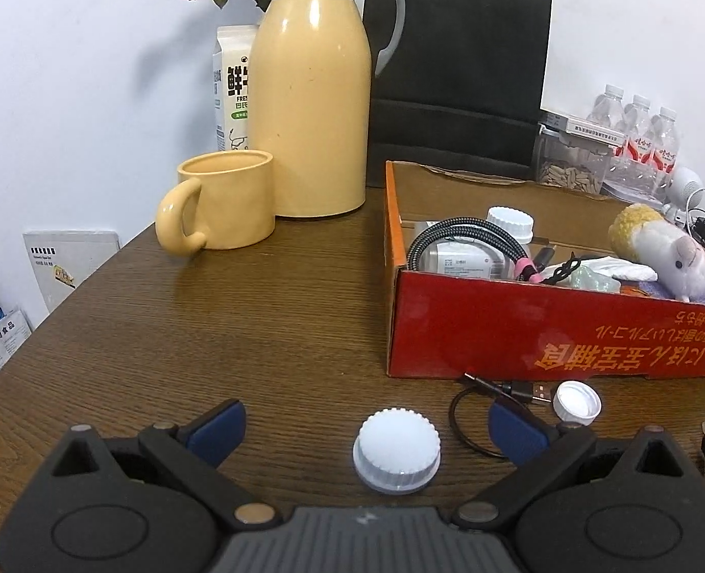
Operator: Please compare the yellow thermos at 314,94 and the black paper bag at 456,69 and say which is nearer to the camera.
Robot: the yellow thermos
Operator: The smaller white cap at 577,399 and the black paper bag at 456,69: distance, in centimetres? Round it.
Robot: approx. 43 centimeters
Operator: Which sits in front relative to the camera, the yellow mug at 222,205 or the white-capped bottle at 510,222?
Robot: the white-capped bottle
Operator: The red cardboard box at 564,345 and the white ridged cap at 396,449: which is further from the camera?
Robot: the red cardboard box
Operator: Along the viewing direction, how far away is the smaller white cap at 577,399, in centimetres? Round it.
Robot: approx. 18 centimeters
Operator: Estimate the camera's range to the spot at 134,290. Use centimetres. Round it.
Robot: approx. 28 centimeters
